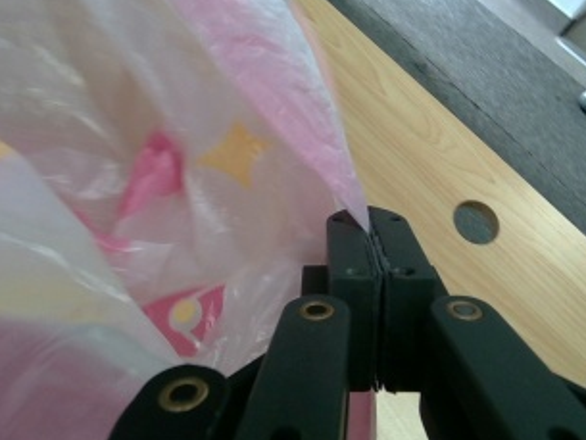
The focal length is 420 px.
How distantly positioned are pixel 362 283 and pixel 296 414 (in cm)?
3.4

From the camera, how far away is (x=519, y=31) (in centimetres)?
142.0

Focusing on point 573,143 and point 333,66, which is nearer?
point 333,66

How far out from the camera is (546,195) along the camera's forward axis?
1153mm

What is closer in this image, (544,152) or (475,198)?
(475,198)

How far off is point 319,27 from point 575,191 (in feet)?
3.438

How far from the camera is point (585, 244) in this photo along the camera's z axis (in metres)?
0.409

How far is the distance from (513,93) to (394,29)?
0.445 meters

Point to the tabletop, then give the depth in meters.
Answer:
[475, 221], 0.415 meters

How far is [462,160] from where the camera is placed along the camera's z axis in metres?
0.440

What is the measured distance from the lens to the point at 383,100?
1.530 ft

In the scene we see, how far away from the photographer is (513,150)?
1.207m

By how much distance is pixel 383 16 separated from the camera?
4.568 ft

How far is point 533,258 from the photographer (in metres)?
0.399

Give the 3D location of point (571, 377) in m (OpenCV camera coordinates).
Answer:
(0.250, 0.141, 0.354)

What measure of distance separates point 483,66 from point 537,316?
3.957 feet

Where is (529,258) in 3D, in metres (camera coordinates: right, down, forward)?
(0.236, 0.038, 0.398)

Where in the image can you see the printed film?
[158, 152]

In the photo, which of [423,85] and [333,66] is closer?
[333,66]
